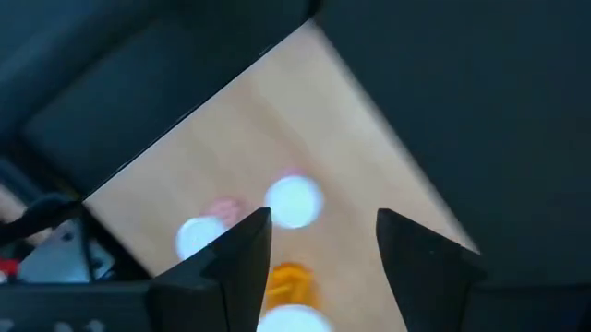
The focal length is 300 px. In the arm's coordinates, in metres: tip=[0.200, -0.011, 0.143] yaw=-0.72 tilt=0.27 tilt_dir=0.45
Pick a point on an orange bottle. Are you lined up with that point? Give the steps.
Orange bottle: pixel (291, 276)
Going straight down, the gripper lands at: (308, 195)
Gap right in the picture ≈ -0.005 m
Gap up in the picture ≈ -0.070 m
Picture right, in the arm's axes = (cos(yaw), sin(yaw)) = (cos(-0.72), sin(-0.72)) = (0.752, -0.659)
Picture up, in the arm's axes = (-sin(yaw), cos(yaw)) = (0.659, 0.752)
Move = gap right * picture right + gap up * picture up = -0.005 * (0.752, -0.659) + (-0.070) * (0.659, 0.752) = (-0.050, -0.049) m
Target = tip + move = (0.200, -0.011) + (-0.050, -0.049) = (0.150, -0.060) m
Length of the move = sqrt((-0.050)^2 + (-0.049)^2) = 0.070 m
Lined up (within 0.02 m)? 0.070 >= 0.02, so no
